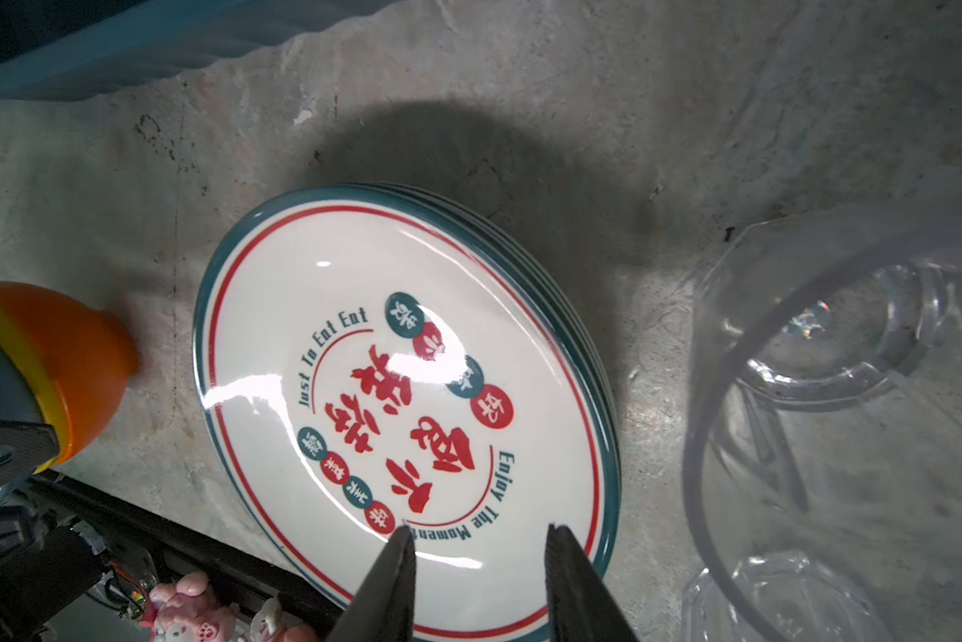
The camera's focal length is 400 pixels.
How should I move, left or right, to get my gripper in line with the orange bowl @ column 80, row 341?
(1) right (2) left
(2)
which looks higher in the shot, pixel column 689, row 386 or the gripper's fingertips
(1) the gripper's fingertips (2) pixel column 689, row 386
(2)
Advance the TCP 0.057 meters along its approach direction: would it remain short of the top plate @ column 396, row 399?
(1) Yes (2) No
(1)
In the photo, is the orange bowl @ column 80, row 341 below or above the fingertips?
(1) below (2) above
(2)
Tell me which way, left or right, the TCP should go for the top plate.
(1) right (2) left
(2)
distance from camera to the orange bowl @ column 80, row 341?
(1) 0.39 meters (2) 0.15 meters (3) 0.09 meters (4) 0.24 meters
(4)
